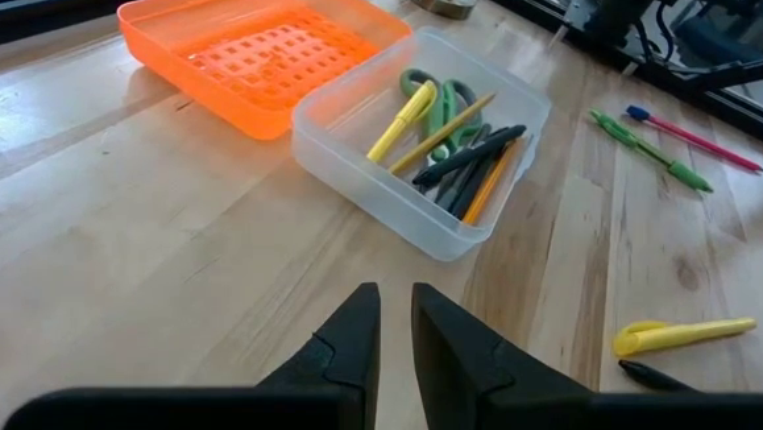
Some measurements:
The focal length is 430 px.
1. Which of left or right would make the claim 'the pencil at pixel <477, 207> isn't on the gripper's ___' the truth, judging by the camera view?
left
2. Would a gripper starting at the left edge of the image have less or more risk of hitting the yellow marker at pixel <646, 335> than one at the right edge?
less
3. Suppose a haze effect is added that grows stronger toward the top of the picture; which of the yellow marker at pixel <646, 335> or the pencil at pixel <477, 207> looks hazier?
the pencil
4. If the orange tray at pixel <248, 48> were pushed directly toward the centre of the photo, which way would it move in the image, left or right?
right
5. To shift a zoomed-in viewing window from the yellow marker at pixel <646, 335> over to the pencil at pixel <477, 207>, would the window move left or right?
left
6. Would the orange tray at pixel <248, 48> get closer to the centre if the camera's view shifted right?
no
